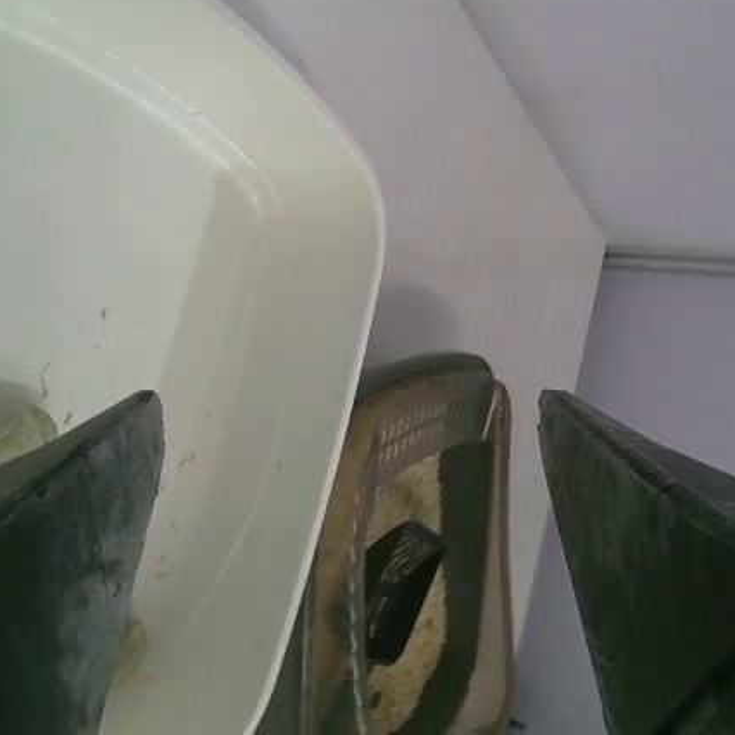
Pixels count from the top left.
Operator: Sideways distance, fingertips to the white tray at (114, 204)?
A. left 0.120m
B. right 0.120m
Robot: A
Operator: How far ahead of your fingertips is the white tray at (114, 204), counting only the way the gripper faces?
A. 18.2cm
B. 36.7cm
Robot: A
